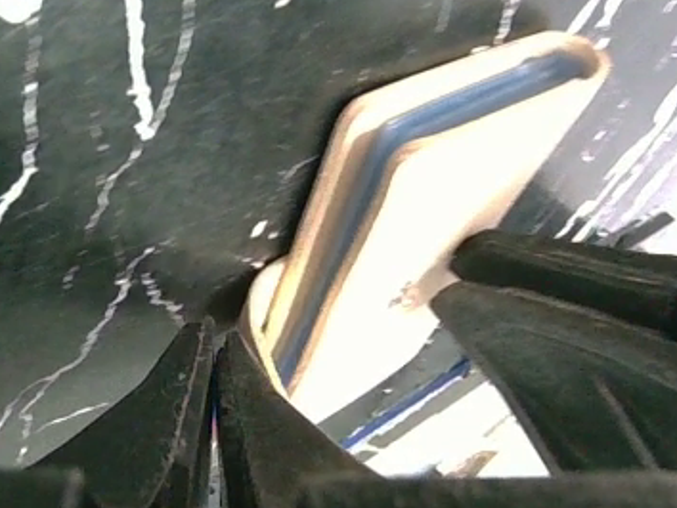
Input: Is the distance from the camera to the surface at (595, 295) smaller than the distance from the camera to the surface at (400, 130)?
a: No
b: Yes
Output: a: No
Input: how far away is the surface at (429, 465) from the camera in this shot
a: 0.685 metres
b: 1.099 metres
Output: a: 0.685 metres
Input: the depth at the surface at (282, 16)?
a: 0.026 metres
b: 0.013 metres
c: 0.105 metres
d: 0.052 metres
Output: c: 0.105 metres
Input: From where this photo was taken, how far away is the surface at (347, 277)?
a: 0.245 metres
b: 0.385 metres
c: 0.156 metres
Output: c: 0.156 metres
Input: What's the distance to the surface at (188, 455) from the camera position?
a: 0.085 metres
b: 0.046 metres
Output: a: 0.085 metres
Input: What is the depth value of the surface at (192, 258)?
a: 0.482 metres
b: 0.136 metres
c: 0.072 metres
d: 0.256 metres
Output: b: 0.136 metres
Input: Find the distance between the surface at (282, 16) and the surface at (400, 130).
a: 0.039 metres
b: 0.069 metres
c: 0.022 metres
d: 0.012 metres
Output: a: 0.039 metres
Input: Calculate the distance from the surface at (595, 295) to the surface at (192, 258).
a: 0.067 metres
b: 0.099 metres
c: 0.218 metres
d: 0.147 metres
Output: b: 0.099 metres
